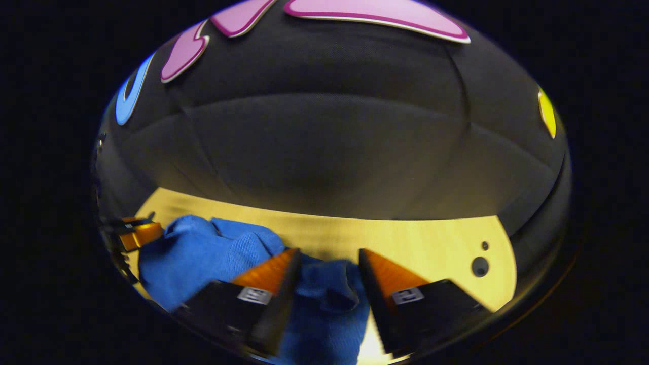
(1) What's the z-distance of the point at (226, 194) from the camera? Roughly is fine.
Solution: 265 mm
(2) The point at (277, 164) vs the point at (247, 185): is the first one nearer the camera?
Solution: yes
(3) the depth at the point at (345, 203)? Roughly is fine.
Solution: 225 mm
